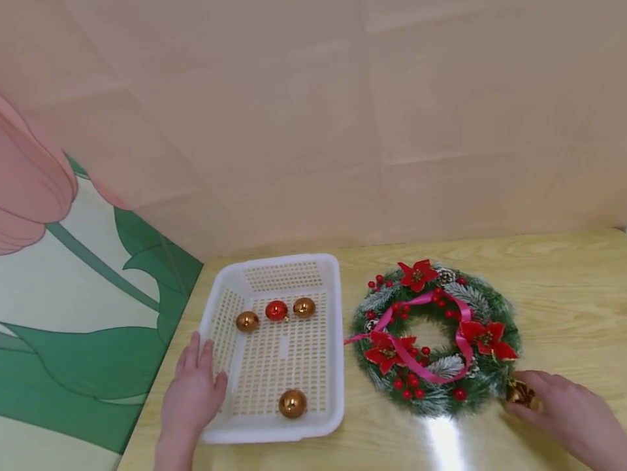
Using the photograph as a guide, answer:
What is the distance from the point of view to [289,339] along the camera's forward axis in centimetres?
63.6

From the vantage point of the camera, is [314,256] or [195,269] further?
[195,269]

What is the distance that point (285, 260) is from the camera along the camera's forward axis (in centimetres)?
65.2

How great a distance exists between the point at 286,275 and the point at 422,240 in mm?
337

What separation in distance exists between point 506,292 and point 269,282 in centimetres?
50.1

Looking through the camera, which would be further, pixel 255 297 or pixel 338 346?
pixel 255 297

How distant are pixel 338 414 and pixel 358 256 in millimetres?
397

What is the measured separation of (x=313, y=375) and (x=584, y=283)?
56.6 cm

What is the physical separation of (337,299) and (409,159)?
0.989 ft

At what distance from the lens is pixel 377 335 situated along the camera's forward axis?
0.52 meters

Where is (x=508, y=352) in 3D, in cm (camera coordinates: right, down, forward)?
(30.1, 20.1, 46.2)

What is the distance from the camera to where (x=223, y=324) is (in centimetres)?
63.4

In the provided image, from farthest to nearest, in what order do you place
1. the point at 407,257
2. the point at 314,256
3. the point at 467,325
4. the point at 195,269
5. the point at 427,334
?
the point at 195,269, the point at 407,257, the point at 314,256, the point at 427,334, the point at 467,325

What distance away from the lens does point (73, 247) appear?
54.0cm

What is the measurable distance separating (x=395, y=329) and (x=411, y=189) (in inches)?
12.10

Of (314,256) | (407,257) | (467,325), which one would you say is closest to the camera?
(467,325)

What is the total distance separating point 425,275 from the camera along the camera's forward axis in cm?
59.2

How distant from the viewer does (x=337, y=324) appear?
53.2 centimetres

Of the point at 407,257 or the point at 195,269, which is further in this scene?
the point at 195,269

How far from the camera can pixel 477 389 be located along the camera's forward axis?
17.83 inches

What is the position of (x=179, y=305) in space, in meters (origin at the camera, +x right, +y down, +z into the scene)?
(-0.314, 0.184, 0.749)

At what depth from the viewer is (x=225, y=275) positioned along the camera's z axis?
67.0cm

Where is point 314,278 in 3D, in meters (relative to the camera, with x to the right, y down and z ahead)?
(0.004, 0.104, 0.685)
